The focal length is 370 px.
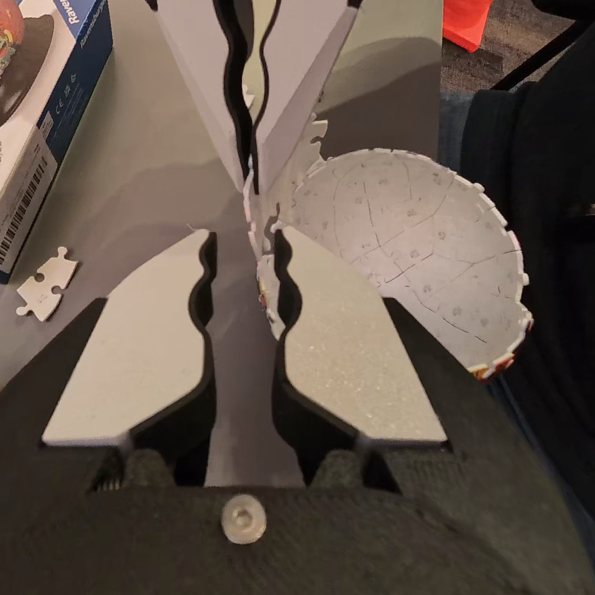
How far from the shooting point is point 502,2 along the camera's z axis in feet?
4.865

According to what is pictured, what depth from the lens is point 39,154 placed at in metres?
0.187

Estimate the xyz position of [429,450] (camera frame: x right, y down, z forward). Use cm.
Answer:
(2.1, 2.4, 6.8)

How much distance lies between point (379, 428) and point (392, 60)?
0.354 meters

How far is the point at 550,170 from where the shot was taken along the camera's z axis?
11.15 inches

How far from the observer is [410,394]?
7.5cm

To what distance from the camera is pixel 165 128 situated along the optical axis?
0.246m

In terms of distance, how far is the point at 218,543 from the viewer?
0.049 m

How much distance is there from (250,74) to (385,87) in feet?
0.393

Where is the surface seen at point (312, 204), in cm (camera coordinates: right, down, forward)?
(0.6, -5.0, 18.9)

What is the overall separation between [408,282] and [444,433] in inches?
7.10

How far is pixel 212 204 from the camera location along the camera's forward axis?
249 millimetres

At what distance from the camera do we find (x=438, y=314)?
237 millimetres

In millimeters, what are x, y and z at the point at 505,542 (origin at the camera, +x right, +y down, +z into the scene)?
(27, 32, 58)

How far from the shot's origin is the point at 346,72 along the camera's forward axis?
1.003 ft

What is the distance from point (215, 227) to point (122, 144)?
0.287ft
